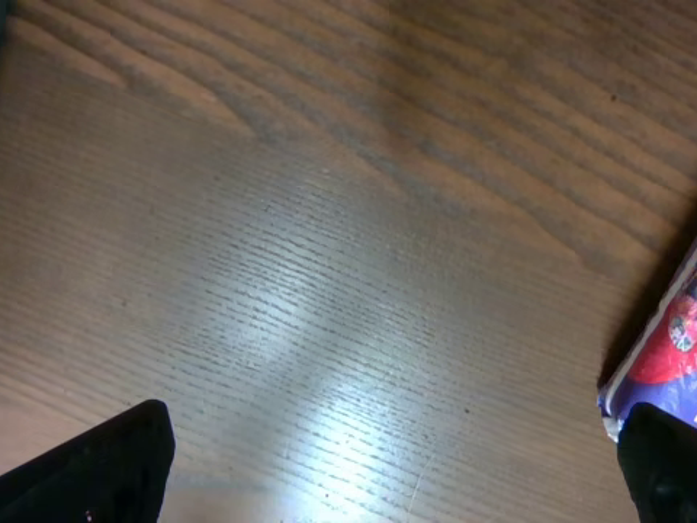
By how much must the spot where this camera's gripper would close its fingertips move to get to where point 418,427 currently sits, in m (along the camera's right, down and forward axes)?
(0.029, 0.053, 0.148)

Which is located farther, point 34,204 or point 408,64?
point 34,204

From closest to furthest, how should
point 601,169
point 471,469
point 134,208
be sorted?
point 601,169, point 134,208, point 471,469

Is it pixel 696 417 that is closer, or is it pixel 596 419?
pixel 696 417

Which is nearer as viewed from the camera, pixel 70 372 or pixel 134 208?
pixel 134 208

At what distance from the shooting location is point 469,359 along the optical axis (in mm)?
229

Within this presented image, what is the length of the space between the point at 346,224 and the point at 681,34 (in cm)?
16.0

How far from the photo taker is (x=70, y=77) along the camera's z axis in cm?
21.3

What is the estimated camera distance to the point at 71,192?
227mm

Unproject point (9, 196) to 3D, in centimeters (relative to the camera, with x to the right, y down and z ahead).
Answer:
(-15.6, -3.0, 23.1)

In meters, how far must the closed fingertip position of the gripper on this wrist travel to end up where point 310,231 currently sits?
0.14

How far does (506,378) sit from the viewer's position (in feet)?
0.75

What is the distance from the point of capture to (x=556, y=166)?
19.9cm

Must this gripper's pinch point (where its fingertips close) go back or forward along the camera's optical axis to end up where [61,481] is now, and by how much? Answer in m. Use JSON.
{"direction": "back", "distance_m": 0.022}

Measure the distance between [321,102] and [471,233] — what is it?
87 mm

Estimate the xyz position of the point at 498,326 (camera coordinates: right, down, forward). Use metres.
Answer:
(0.073, 0.031, 0.222)

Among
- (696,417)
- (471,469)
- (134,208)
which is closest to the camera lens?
(696,417)

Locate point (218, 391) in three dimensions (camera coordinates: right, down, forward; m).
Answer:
(-0.066, 0.067, 0.249)

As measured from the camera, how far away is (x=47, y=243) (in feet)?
0.77

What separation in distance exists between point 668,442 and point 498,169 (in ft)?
0.48

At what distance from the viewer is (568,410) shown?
231 mm

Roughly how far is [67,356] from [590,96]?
0.915ft

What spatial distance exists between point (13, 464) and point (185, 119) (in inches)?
8.58

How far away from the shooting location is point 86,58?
21.0 cm

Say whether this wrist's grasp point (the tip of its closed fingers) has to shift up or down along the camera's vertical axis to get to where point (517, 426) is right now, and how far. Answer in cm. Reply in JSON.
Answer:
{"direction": "down", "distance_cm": 5.2}

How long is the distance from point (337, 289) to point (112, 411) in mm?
140

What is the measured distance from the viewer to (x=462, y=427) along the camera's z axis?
0.24m
